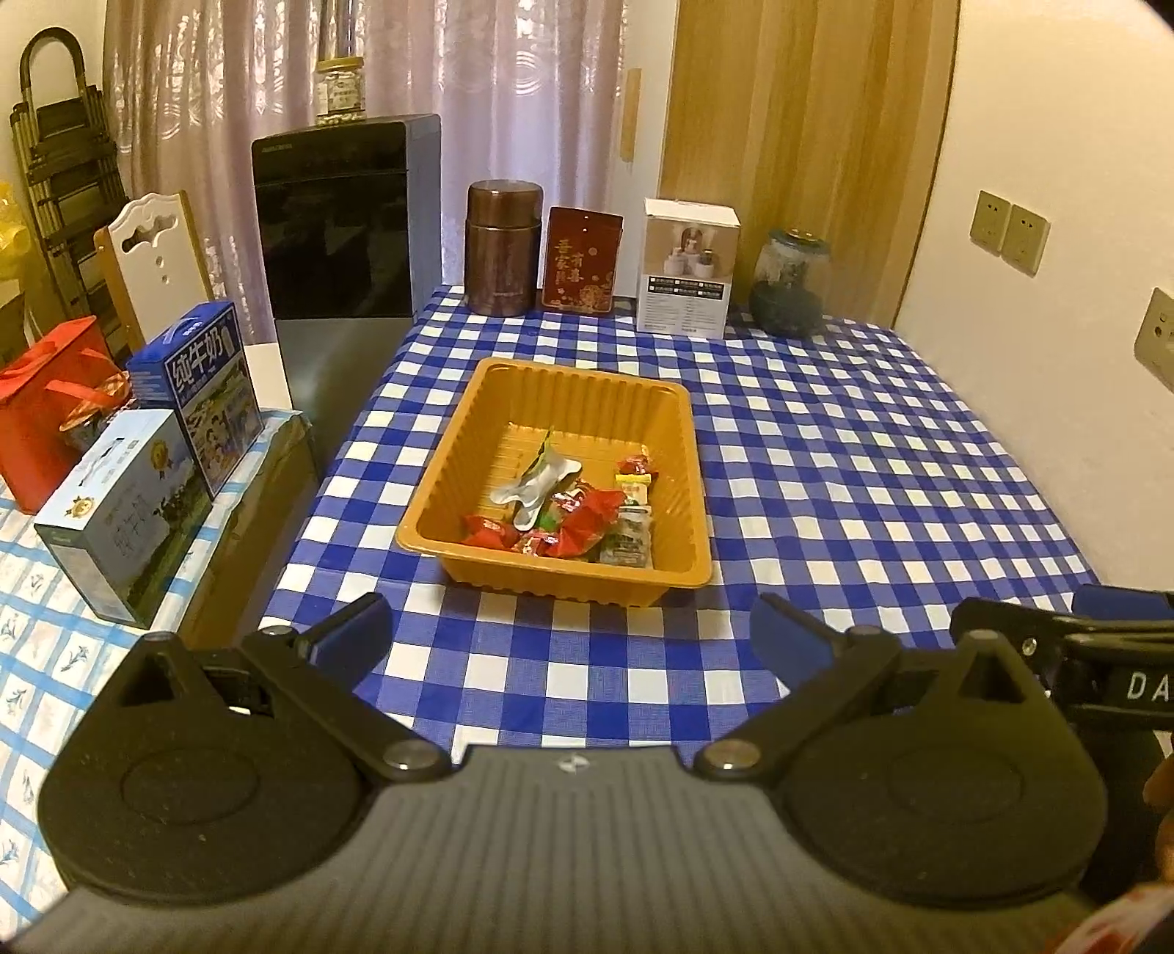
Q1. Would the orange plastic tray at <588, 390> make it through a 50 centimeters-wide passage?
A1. Yep.

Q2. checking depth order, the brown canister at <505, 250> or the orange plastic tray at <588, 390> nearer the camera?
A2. The orange plastic tray.

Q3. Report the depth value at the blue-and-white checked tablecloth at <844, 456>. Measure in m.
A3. 0.587 meters.

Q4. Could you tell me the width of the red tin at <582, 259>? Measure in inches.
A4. 4.1 inches.

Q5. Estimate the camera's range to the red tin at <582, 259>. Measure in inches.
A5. 30.4 inches.

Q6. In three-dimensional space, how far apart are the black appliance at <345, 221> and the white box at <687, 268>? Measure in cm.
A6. 61.8 centimeters.

